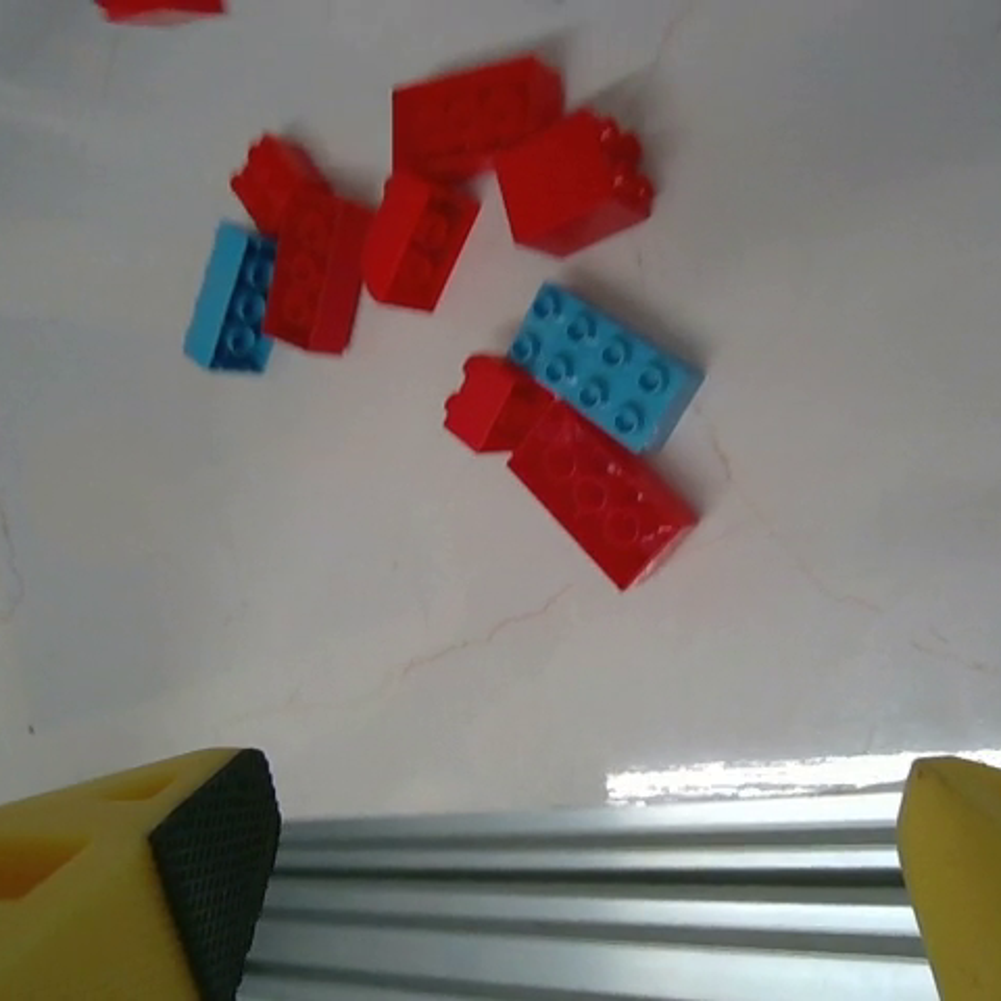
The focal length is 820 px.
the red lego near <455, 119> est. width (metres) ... 0.03
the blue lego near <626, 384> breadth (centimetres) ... 3
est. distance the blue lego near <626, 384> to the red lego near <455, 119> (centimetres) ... 12
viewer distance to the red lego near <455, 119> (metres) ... 0.30
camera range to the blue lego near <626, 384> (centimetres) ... 27
